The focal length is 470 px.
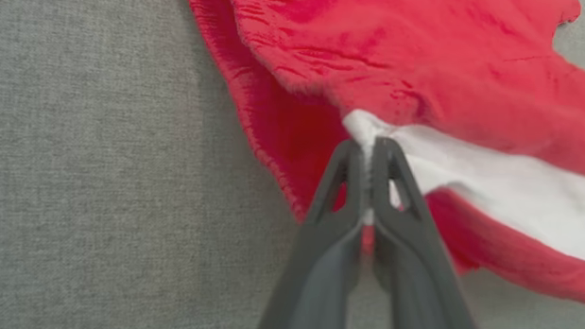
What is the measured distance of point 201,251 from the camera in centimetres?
19.2

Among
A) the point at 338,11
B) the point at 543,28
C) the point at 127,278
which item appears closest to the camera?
the point at 127,278

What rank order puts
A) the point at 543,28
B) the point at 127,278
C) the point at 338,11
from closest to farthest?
the point at 127,278
the point at 338,11
the point at 543,28

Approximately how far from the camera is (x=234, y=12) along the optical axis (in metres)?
0.20

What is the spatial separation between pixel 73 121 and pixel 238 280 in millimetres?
88

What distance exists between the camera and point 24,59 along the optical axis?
0.18 m

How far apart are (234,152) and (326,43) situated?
65 millimetres

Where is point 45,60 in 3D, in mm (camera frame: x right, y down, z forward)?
(-92, -39, 183)

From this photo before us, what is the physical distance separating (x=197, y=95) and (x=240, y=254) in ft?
0.23

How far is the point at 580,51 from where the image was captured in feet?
1.12

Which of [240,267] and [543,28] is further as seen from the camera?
[543,28]

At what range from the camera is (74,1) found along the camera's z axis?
193 mm

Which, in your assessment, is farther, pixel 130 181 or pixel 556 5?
pixel 556 5

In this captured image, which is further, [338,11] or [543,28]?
[543,28]

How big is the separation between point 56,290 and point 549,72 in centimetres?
26.8

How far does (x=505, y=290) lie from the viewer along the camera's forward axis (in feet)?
0.83

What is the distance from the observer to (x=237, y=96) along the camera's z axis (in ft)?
0.66

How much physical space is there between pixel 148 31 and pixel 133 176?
0.205ft

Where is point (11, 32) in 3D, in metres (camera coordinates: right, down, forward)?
(-0.104, -0.049, 0.181)

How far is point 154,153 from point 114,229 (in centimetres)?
3.2

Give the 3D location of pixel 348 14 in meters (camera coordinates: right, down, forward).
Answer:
(0.028, -0.075, 0.224)

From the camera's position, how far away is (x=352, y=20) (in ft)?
0.73

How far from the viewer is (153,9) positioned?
0.20 metres
